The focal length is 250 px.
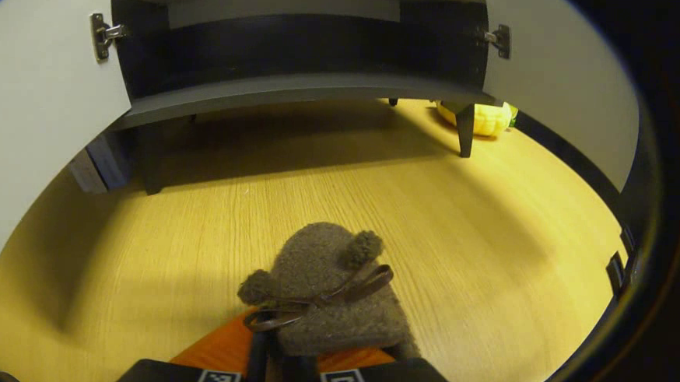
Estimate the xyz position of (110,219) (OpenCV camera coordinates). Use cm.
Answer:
(-26.9, 4.0, 20.1)

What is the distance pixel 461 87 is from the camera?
291 mm

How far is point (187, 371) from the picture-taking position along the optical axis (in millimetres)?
52

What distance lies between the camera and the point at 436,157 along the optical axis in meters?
0.351

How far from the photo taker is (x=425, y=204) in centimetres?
26.7

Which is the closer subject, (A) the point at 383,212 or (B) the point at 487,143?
(A) the point at 383,212

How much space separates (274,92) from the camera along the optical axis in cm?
20.3

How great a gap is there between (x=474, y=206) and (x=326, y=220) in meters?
0.180

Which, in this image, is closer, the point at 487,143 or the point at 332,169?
the point at 332,169

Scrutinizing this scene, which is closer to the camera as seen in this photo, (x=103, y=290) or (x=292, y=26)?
(x=103, y=290)

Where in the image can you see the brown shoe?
[328,290]

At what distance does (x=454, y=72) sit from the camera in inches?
12.85

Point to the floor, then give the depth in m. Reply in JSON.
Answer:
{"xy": [485, 251], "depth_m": 0.216}

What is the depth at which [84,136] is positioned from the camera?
10.2 centimetres

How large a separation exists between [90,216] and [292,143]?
316 mm

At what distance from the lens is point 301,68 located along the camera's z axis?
11.55 inches

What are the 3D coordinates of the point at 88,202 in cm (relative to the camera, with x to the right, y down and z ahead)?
(-34.9, 1.9, 21.5)

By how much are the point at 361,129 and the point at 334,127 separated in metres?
0.046

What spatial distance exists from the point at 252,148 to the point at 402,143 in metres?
0.229
